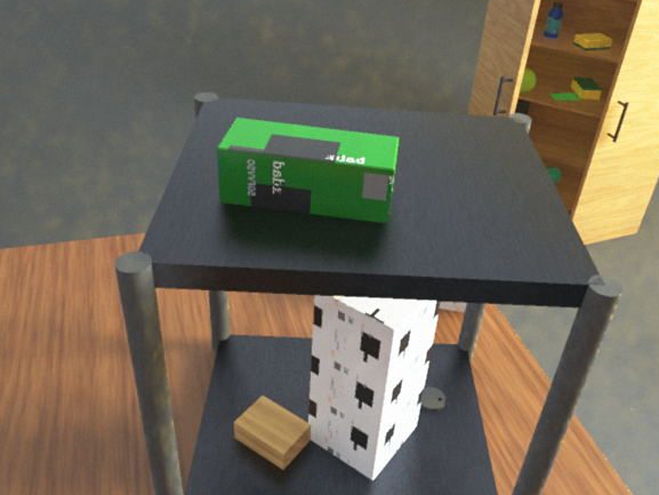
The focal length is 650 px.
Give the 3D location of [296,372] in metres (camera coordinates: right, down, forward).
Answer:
(-0.033, 0.126, 0.662)

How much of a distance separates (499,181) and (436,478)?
275 mm

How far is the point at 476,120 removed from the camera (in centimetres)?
53.6

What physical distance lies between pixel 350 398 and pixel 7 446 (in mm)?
317

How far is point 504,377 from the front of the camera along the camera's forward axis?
691mm

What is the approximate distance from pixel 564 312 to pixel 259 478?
1.376m

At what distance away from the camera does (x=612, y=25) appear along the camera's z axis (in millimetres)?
2008

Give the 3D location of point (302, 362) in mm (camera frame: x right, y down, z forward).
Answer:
(-28, 118, 672)

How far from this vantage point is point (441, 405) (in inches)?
24.81

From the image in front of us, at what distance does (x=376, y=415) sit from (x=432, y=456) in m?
0.104

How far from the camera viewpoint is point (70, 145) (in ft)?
7.707

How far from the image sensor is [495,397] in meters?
0.669

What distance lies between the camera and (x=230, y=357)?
2.213 feet

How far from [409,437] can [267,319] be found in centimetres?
22.6

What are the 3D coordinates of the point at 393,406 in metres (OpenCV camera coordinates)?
(0.052, 0.129, 0.528)

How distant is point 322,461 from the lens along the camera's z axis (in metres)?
0.579

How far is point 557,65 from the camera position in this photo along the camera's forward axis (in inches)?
84.57
